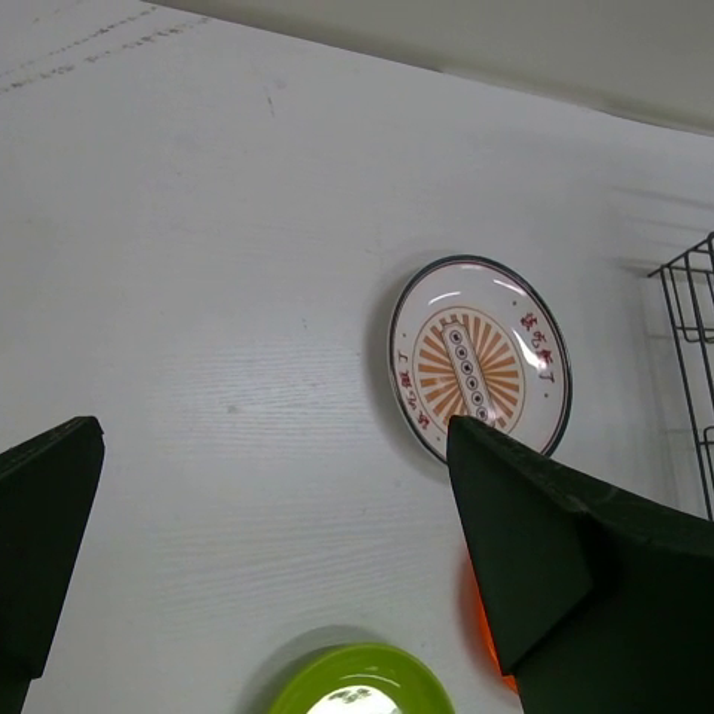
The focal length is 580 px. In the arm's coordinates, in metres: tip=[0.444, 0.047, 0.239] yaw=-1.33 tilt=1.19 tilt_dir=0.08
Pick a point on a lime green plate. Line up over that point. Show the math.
Lime green plate: pixel (359, 677)
Spot straight below the gripper: (141, 484)
Error right in the image ≈ 0.142 m
Error up in the image ≈ -0.117 m
Image right, in the arm's axes = (cos(yaw), sin(yaw)) = (cos(-1.33), sin(-1.33)) = (0.238, -0.971)
Image up, in the arm's axes = (-sin(yaw), cos(yaw)) = (0.971, 0.238)
Move = error right × image right + error up × image up = 0.142 × (0.238, -0.971) + (-0.117) × (0.971, 0.238) = (-0.080, -0.166) m
New position = tip + move = (0.444, 0.047) + (-0.080, -0.166) = (0.364, -0.119) m
Distance to move = √((-0.080)² + (-0.166)²) = 0.184 m
Lined up already (within 0.02 m)? 0.184 ≥ 0.02, so no
